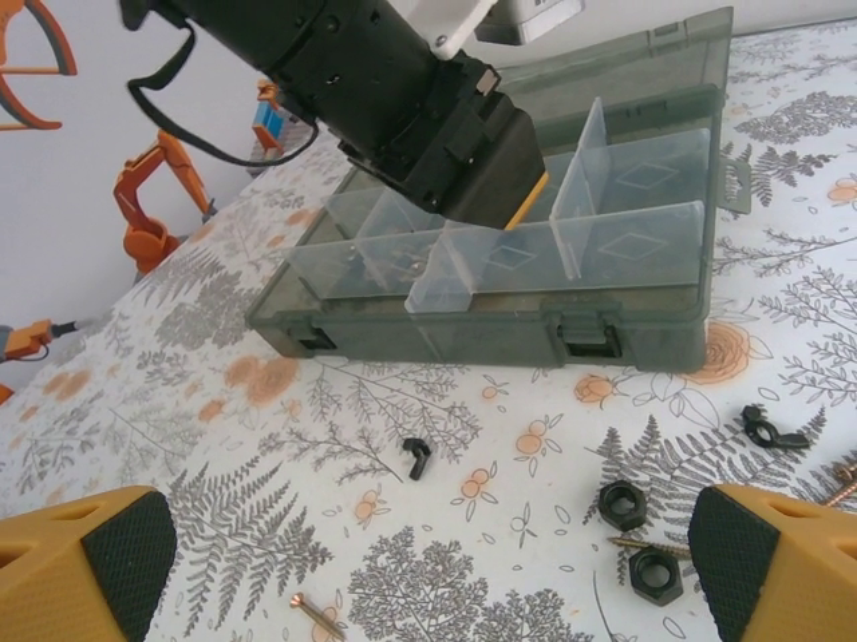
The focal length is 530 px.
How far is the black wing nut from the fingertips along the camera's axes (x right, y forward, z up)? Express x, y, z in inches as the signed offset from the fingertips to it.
(5.6, 4.8, -0.4)
